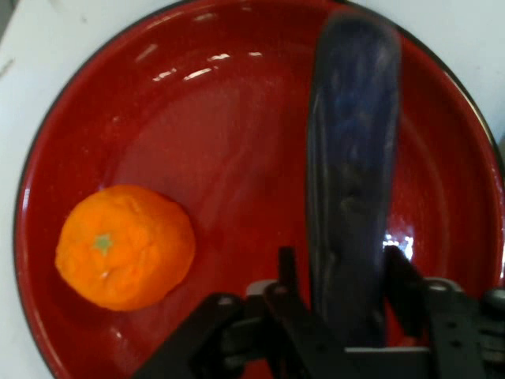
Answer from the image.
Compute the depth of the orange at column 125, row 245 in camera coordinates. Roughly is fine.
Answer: It's roughly 22 centimetres from the lens.
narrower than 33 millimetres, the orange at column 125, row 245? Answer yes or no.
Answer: no
